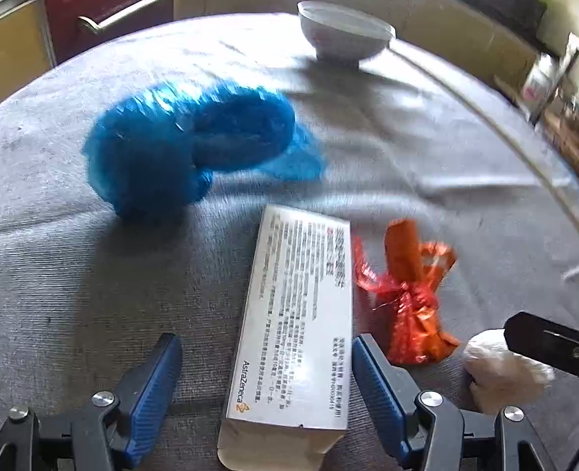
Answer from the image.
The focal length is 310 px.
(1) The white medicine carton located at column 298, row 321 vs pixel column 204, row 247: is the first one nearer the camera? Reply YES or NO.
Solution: YES
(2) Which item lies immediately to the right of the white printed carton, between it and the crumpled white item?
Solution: A crumpled red and orange item
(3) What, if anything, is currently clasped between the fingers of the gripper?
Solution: Nothing; the fingers are open
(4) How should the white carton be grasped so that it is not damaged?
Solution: Gently by its sides, without crushing it
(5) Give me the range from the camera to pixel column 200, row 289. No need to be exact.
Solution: roughly 0.14 m
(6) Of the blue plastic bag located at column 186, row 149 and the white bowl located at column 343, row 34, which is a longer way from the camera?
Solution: the white bowl
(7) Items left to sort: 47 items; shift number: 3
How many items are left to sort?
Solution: 47 items
